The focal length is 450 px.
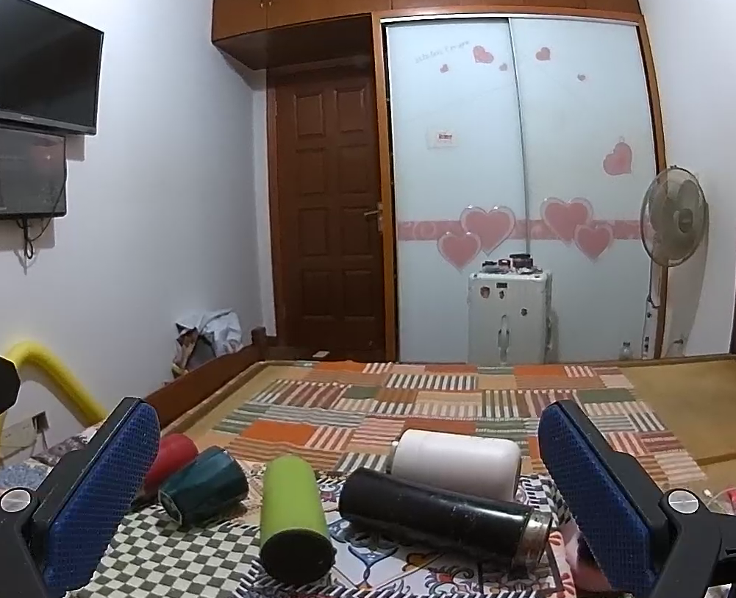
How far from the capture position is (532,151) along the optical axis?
2158mm

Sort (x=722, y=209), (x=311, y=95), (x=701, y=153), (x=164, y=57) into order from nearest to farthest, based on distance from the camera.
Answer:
1. (x=722, y=209)
2. (x=701, y=153)
3. (x=164, y=57)
4. (x=311, y=95)

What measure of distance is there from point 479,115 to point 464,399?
62.23 inches

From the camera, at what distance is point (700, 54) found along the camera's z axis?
1.393m

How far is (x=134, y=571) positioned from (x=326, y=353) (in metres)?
2.853

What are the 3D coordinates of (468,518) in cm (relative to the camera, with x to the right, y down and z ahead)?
(9.1, 19.5, 36.5)

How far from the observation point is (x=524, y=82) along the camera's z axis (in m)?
2.101

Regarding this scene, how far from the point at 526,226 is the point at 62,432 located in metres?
2.293

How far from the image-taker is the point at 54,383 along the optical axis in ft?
4.310

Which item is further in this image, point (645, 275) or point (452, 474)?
point (645, 275)

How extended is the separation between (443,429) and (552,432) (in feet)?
3.343

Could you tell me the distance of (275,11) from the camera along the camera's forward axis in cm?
225.0

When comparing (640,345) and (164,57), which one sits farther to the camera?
(640,345)

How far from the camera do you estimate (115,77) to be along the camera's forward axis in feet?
5.175

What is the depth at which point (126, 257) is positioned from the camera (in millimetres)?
1762

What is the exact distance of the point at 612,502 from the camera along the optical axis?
7.9cm

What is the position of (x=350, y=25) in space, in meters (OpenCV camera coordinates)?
(-0.088, -1.592, 2.313)

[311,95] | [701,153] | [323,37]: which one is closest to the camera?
[701,153]

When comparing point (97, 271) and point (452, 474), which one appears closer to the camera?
point (452, 474)

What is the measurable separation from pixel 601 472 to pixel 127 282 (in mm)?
2011

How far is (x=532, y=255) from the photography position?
7.358 feet

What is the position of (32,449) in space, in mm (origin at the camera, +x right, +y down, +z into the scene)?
(-1128, 529, 1176)

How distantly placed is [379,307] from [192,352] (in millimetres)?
1368
